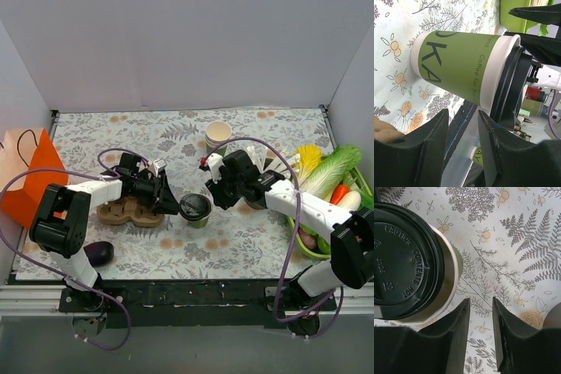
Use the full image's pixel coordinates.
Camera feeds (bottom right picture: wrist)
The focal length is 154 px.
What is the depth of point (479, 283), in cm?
23.7
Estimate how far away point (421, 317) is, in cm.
12.6
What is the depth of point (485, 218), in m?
0.22
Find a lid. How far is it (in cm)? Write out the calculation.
Position in the image: (394, 261)
Endpoints: (401, 207), (401, 318)
Apparent span = 318 - 207 = 111 px
Real span ~ 8.1 cm
Depth = focal length * real span / apparent span = 154 * 8.1 / 111 = 11.2 cm
